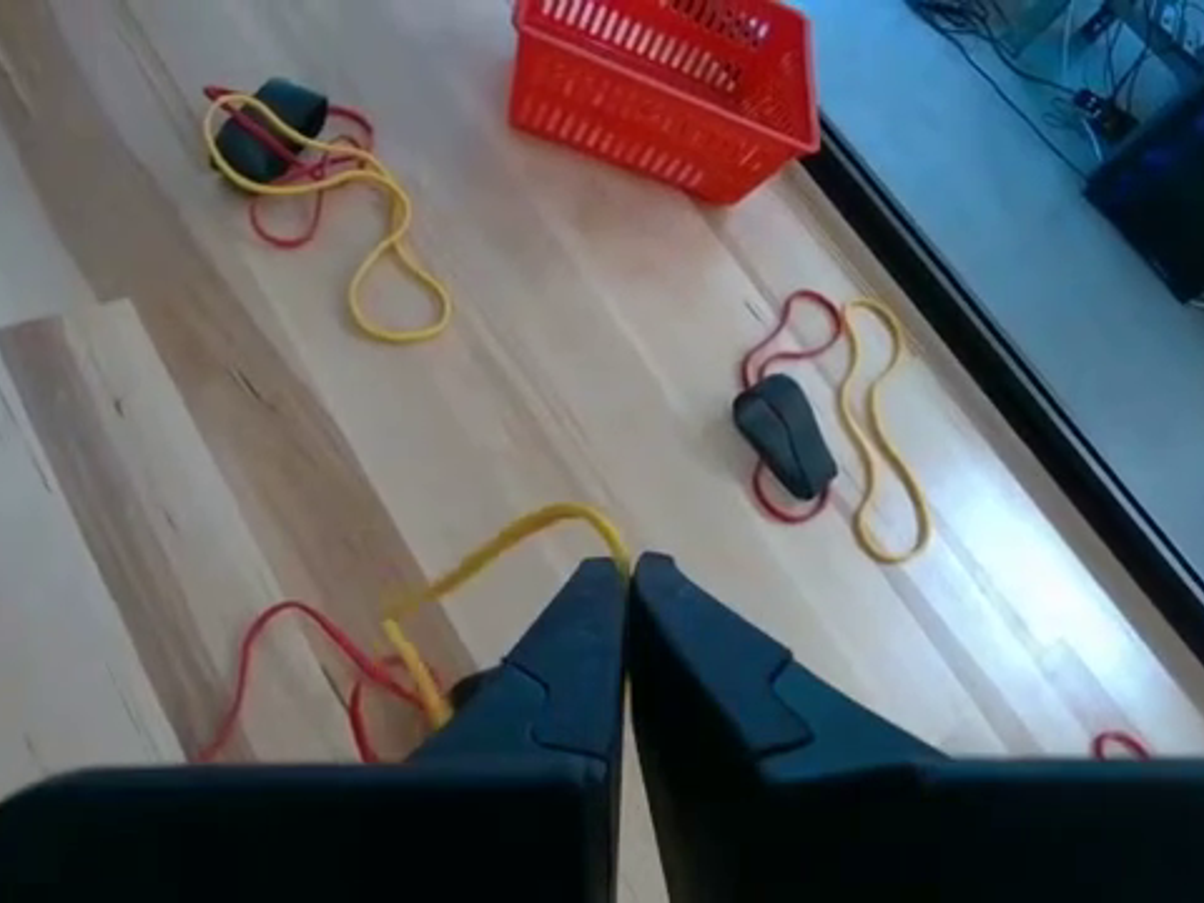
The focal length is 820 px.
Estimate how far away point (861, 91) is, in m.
2.284
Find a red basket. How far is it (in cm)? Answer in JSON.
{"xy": [698, 109], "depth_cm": 36.5}
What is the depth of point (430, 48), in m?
0.401
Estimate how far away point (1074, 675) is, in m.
0.361
